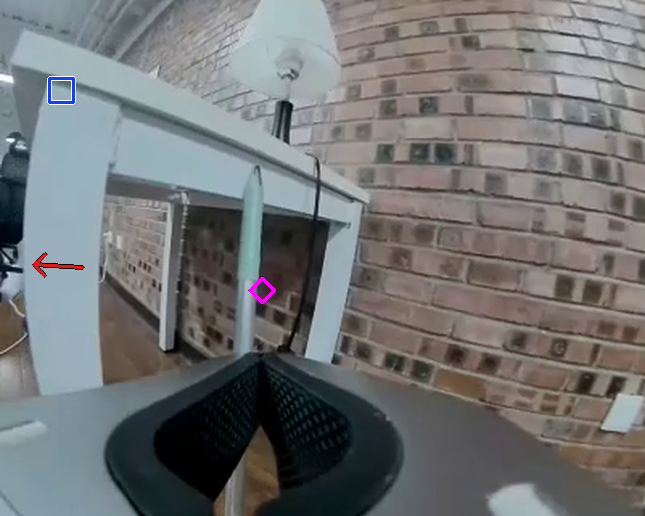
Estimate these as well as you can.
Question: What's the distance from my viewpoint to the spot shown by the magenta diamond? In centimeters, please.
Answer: 73.4 centimeters

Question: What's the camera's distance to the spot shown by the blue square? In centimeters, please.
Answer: 6.7 centimeters

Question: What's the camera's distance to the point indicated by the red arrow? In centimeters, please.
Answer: 7.9 centimeters

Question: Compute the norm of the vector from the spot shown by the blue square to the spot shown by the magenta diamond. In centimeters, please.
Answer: 69.6 centimeters

